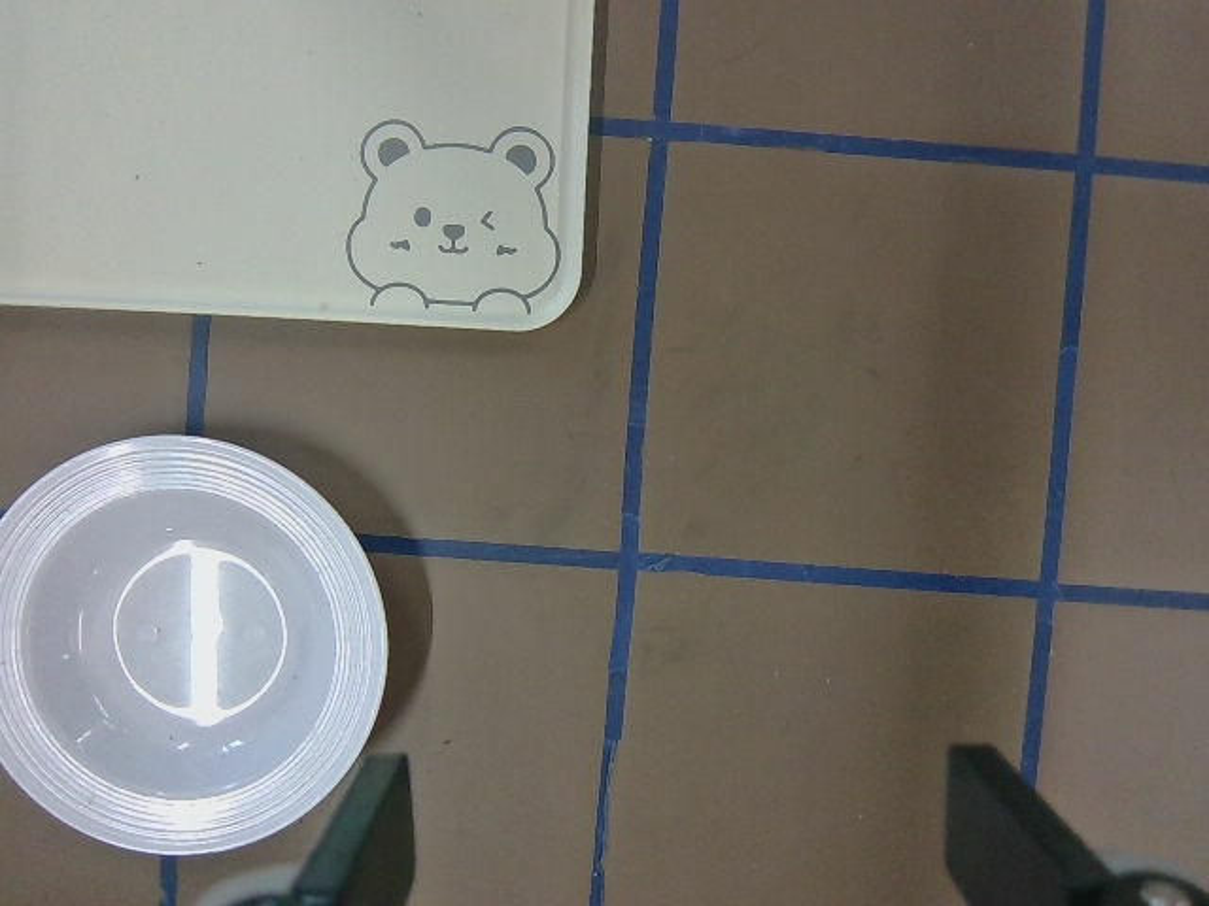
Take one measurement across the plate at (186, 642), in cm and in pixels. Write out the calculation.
True span ≈ 22.6 cm
Edges: (193, 438), (193, 854)
Span in the image = 854 − 438 = 416 px
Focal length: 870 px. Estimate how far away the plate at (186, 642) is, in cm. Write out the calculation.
Depth = focal length × true span / span in the image = 870 × 22.6 / 416 = 47.3 cm
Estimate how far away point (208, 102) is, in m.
0.476
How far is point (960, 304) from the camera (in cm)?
49.0
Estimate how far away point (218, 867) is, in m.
0.496
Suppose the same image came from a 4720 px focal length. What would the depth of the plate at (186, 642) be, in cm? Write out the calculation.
Depth = focal length × true span / span in the image = 4720 × 22.6 / 416 = 256.4 cm
